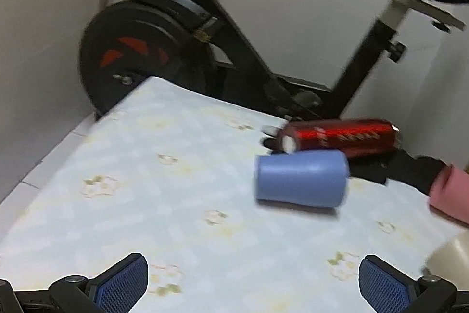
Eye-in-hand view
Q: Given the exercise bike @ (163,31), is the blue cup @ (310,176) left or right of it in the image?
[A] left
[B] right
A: [B] right
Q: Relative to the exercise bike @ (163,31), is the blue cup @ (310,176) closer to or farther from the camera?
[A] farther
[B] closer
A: [B] closer
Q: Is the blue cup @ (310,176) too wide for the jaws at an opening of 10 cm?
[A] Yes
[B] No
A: [B] No
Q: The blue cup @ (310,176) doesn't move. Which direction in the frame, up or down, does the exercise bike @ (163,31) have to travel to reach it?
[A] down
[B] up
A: [A] down
